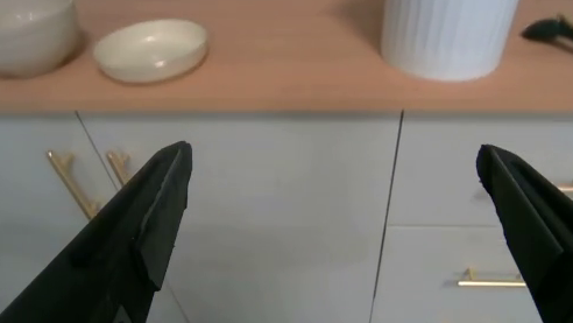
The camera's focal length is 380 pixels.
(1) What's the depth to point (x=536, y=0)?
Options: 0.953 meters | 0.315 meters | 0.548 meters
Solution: 0.548 meters
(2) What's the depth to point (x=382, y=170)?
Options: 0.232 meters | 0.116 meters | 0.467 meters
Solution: 0.467 meters
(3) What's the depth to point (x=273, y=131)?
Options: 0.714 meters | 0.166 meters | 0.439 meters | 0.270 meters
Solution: 0.439 meters
